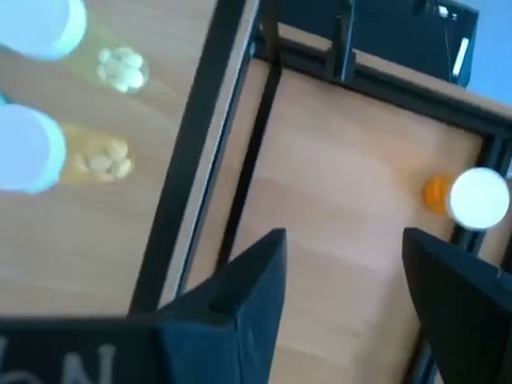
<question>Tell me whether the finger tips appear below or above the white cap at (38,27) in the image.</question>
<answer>In the image, the finger tips are below the white cap at (38,27).</answer>
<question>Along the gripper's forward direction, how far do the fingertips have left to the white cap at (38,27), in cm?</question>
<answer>Something like 6.4 cm.</answer>
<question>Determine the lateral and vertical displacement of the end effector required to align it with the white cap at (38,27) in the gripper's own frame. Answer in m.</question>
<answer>Move 0.125 m left and 0.070 m up.</answer>
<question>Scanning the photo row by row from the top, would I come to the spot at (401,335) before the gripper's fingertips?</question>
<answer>No.</answer>
